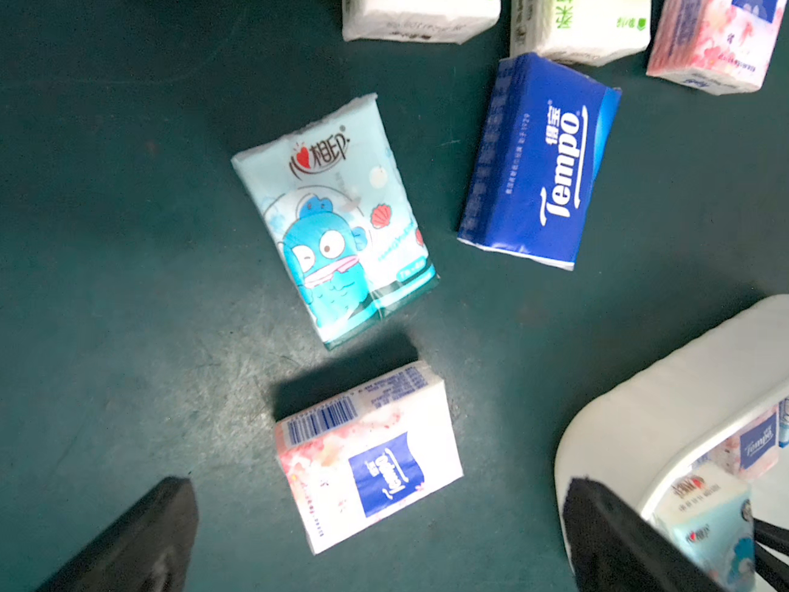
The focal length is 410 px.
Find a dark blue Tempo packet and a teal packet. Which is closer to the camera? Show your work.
Dark blue Tempo packet: pixel (552, 111), depth ≈ 16.0 cm
Teal packet: pixel (321, 180), depth ≈ 13.4 cm
Depths: 13.4 < 16.0
Answer: teal packet
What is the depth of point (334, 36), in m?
0.152
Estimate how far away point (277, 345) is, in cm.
17.3
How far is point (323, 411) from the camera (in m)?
0.175
